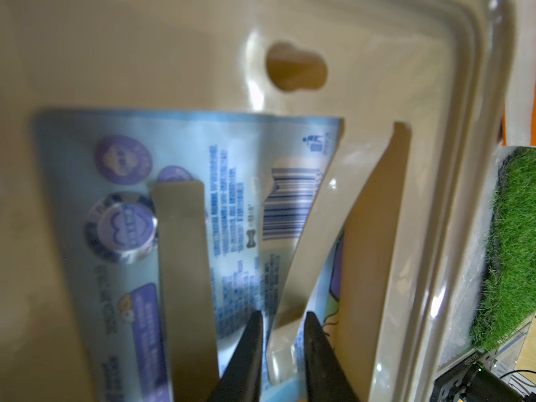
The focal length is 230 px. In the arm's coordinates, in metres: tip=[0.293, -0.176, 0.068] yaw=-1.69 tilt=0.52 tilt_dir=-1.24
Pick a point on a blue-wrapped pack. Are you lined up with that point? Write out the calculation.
Blue-wrapped pack: at (234, 209)
Where the gripper would land: (278, 321)
Gap right in the picture: about -0.016 m
Gap up in the picture: about 0.049 m
Picture right, in the arm's axes = (cos(yaw), sin(yaw)) = (cos(-1.69), sin(-1.69)) = (-0.119, -0.993)
Picture up, in the arm's axes = (-sin(yaw), cos(yaw)) = (0.993, -0.119)
Move = gap right * picture right + gap up * picture up = -0.016 * (-0.119, -0.993) + 0.049 * (0.993, -0.119) = (0.051, 0.010) m
Target = tip + move = (0.293, -0.176) + (0.051, 0.010) = (0.344, -0.166) m
Length of the move = sqrt(0.051^2 + 0.010^2) = 0.052 m
Lined up (within 0.02 m)? 0.052 >= 0.02, so no
